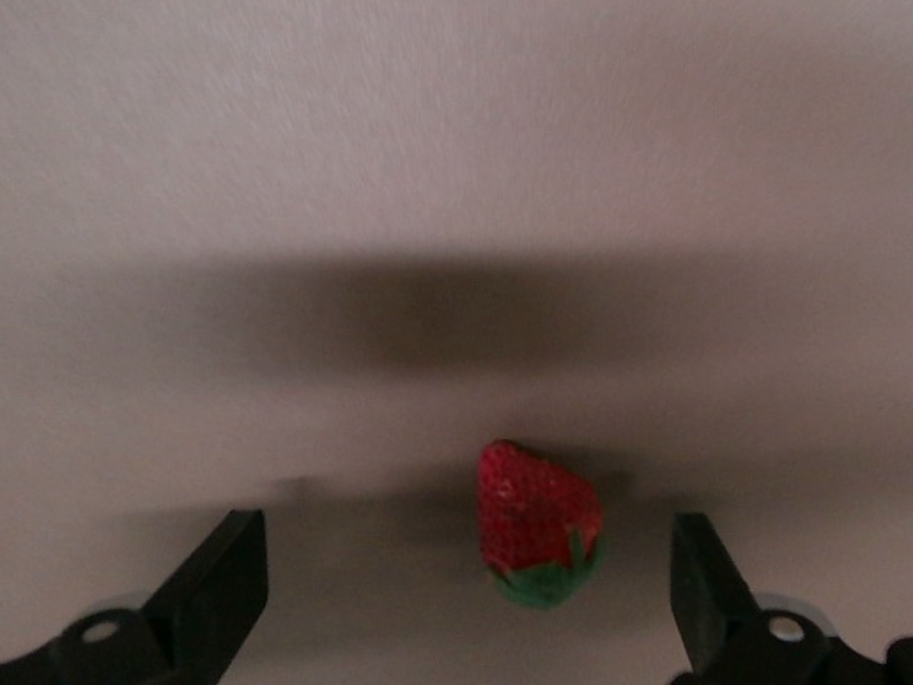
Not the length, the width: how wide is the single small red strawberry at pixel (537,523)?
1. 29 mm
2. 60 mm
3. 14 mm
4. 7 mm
1. 29 mm
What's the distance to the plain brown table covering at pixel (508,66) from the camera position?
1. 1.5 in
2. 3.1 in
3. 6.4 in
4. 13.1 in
3. 6.4 in
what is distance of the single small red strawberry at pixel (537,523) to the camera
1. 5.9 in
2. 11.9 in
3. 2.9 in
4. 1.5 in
1. 5.9 in
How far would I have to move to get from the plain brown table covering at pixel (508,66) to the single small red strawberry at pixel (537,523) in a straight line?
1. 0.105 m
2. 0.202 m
1. 0.105 m
